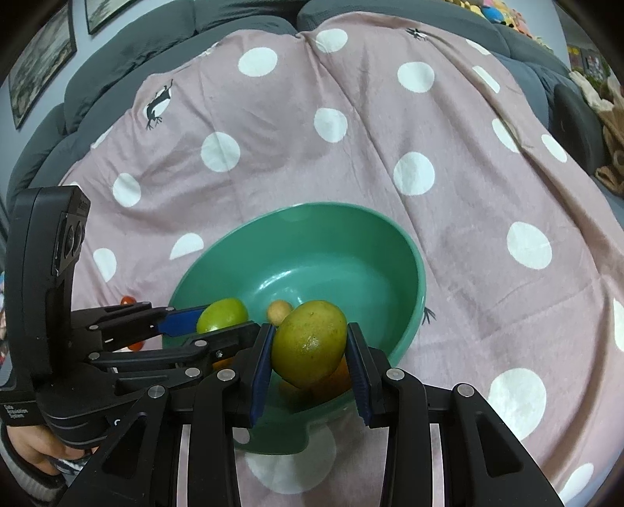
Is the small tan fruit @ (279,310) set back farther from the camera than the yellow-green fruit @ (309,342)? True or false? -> true
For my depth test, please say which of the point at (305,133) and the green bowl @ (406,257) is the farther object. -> the point at (305,133)
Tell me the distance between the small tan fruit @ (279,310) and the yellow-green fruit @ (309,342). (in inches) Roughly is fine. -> Close to 5 in.
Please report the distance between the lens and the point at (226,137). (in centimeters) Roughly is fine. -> Roughly 34 cm from the viewpoint.
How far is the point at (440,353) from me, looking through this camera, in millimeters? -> About 175 mm.
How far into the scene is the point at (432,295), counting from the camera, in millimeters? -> Somewhere near 231 mm.
